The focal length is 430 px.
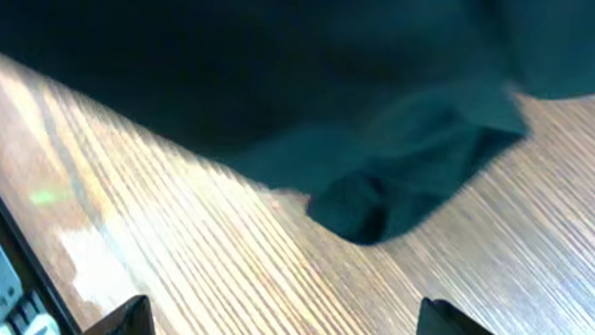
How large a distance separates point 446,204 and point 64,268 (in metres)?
0.341

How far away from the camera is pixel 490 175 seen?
24.2cm

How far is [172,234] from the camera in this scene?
0.340 metres

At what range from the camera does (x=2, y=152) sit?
425mm

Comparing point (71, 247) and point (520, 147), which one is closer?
point (520, 147)

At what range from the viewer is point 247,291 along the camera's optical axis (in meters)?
0.314

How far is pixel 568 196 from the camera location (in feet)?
0.745

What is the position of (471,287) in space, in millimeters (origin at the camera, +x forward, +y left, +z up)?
(250, -100, -69)

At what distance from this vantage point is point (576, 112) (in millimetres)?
223

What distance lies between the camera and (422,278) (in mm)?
262

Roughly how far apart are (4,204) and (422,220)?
40.3cm

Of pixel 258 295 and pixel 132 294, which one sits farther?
pixel 132 294

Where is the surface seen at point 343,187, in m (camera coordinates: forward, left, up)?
(0.272, -0.029, -0.012)

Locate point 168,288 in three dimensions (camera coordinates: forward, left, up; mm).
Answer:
(345, 103, -97)

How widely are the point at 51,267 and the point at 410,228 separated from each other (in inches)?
13.26

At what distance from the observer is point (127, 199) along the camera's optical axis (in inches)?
14.07

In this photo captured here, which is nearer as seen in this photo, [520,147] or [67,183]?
[520,147]

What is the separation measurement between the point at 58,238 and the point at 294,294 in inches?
9.50

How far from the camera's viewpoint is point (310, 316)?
29.5 centimetres

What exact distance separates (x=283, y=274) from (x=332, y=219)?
5.6 centimetres

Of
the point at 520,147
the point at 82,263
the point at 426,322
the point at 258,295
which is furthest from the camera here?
the point at 82,263

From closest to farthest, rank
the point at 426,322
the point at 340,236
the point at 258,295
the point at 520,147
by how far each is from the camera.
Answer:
the point at 426,322 < the point at 520,147 < the point at 340,236 < the point at 258,295

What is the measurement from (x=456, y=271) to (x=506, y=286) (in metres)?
0.027
